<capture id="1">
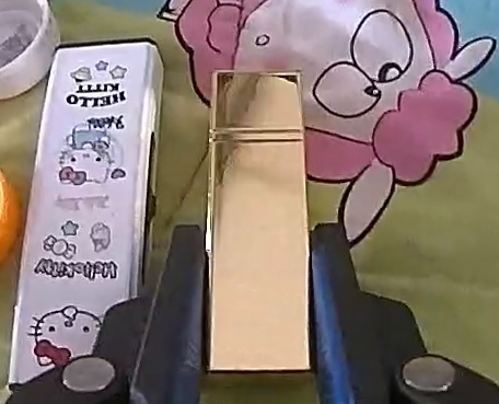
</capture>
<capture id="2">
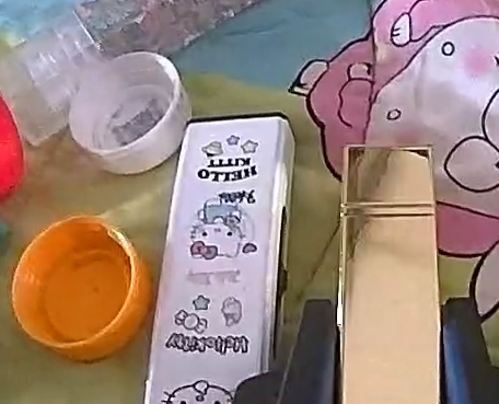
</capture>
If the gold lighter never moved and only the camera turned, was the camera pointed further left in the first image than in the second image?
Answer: no
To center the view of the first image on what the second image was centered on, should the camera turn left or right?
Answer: left
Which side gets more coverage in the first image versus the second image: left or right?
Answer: right
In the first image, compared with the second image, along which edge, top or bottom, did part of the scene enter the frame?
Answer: bottom
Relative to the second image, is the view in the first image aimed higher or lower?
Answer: lower
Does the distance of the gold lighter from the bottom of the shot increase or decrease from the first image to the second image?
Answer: decrease
